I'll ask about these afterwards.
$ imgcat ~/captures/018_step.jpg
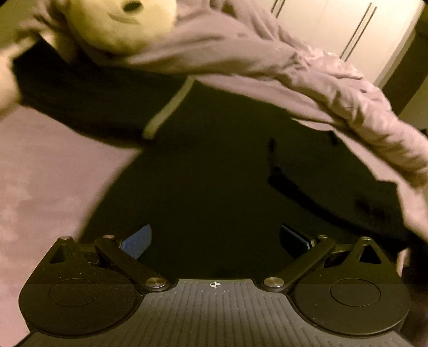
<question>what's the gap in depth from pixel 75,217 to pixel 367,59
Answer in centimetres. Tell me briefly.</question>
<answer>About 107.5 centimetres.</answer>
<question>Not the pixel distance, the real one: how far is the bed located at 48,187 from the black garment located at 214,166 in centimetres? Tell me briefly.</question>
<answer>Around 22.7 centimetres, point to point.</answer>
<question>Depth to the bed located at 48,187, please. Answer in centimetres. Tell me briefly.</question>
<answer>I'd estimate 19.0 centimetres.</answer>
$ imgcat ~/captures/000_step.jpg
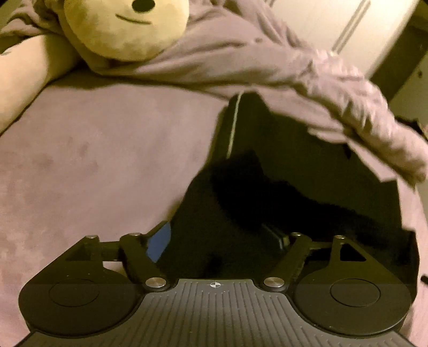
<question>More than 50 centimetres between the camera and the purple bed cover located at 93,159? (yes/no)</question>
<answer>No.</answer>
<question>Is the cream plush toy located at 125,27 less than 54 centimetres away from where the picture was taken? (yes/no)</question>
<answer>Yes.</answer>
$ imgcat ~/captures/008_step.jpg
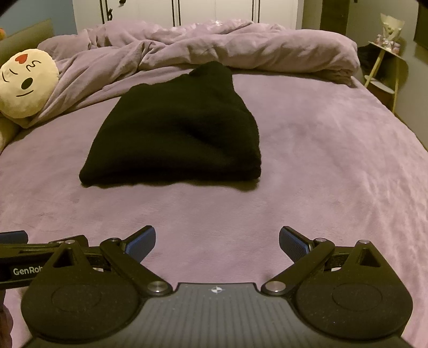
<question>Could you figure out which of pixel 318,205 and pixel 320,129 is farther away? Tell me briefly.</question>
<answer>Pixel 320,129, it's more distant.</answer>
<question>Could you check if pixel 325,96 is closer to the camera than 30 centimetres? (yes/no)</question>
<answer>No.</answer>
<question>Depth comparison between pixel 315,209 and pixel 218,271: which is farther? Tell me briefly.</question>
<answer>Pixel 315,209, by depth.</answer>
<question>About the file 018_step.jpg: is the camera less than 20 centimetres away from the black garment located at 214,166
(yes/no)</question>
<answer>No.</answer>
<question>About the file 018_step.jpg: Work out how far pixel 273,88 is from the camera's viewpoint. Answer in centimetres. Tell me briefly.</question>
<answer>Depth: 44.7 centimetres.</answer>
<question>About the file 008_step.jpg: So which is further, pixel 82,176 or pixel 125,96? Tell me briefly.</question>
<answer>That would be pixel 125,96.</answer>
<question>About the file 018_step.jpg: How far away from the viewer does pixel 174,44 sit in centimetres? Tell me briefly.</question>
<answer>Close to 36.8 centimetres.</answer>
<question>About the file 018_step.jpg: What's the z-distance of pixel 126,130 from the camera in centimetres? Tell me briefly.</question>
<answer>Somewhere near 26.2 centimetres.</answer>
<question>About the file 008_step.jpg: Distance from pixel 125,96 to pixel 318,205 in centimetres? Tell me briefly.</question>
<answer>It's about 41.5 centimetres.</answer>
